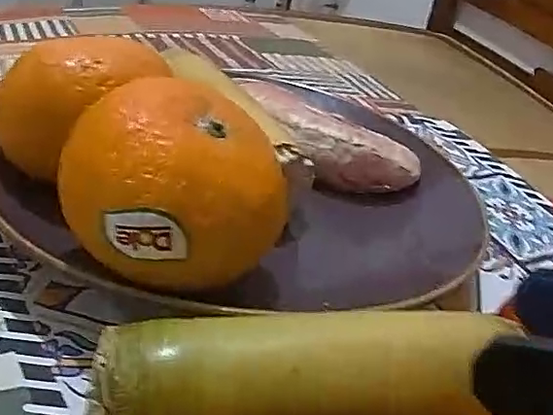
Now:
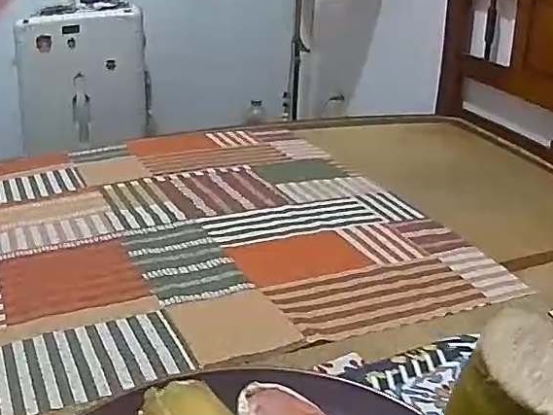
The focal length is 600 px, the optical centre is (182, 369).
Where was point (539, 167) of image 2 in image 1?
[520, 89]
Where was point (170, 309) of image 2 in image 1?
hidden
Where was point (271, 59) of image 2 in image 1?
out of view
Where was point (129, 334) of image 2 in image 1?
hidden
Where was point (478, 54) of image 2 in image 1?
out of view
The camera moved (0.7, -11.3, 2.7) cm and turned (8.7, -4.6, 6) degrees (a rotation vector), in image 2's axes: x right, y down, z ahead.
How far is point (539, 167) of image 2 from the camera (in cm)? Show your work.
In image 1: (520, 89)
Lens distortion: too large to triangulate
Depth ~ 119.7 cm
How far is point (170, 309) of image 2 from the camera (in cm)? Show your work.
In image 1: hidden, so can't triangulate
Depth ~ 70.0 cm
